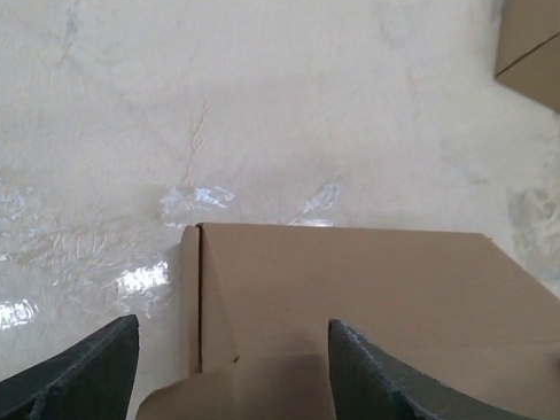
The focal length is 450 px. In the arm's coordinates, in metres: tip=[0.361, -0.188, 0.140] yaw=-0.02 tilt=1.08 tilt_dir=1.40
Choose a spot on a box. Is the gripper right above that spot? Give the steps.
Box: at (555, 57)
Going straight down, the gripper lands at: (217, 330)
Error right in the picture: about 0.258 m
Error up in the picture: about 0.202 m
Picture right, in the arm's axes = (cos(yaw), sin(yaw)) = (cos(-0.02), sin(-0.02)) = (1.000, -0.020)
Picture up, in the arm's axes = (-sin(yaw), cos(yaw)) = (0.020, 1.000)
Move = error right * picture right + error up * picture up = 0.258 * (1.000, -0.020) + 0.202 * (0.020, 1.000) = (0.262, 0.197) m
Goal = tip + move = (0.361, -0.188) + (0.262, 0.197) = (0.623, 0.009) m
Distance to move = sqrt(0.262^2 + 0.197^2) = 0.328 m
Lined up (within 0.02 m)? 0.328 >= 0.02, so no
